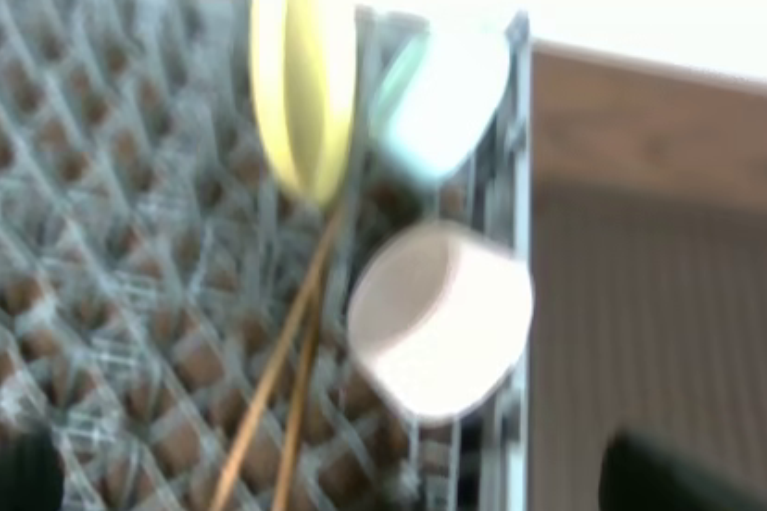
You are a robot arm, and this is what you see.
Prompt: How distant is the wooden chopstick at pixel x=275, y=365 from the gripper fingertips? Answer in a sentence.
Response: From the fingertips, the distance to the wooden chopstick at pixel x=275, y=365 comes to 31.0 cm.

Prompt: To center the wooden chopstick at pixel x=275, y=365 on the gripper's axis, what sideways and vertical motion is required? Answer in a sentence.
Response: Aligning the claw with the wooden chopstick at pixel x=275, y=365 in the gripper's frame takes 3.2 cm left and 17.4 cm down.

